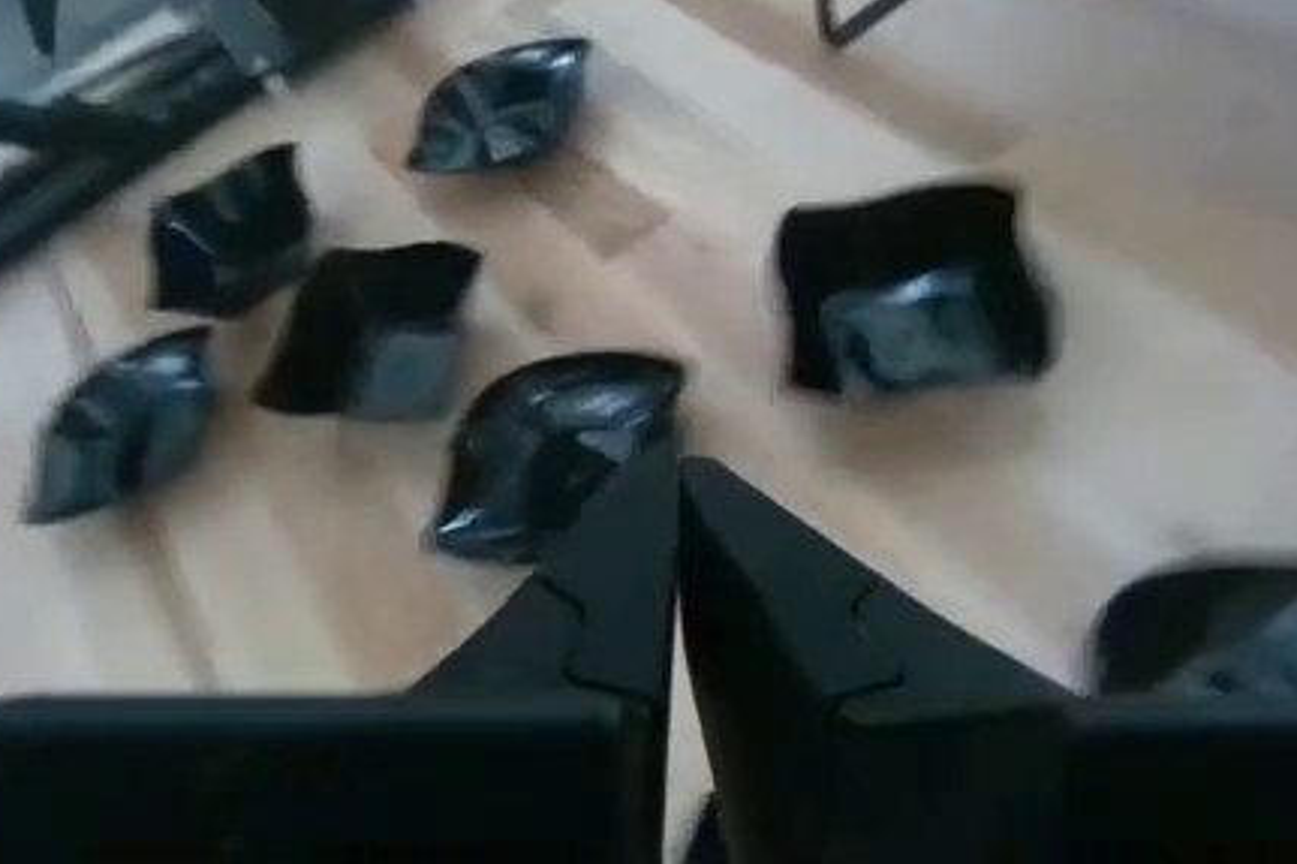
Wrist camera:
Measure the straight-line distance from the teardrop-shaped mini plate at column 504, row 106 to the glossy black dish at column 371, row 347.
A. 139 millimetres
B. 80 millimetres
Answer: A. 139 millimetres
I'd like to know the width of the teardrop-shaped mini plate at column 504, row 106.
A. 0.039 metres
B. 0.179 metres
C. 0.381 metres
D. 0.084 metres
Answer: D. 0.084 metres
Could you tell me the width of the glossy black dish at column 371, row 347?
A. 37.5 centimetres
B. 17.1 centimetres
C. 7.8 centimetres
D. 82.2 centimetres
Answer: C. 7.8 centimetres
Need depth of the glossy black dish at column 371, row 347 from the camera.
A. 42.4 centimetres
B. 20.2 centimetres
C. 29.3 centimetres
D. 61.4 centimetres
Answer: A. 42.4 centimetres
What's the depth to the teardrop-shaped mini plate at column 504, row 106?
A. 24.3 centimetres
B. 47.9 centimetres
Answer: B. 47.9 centimetres
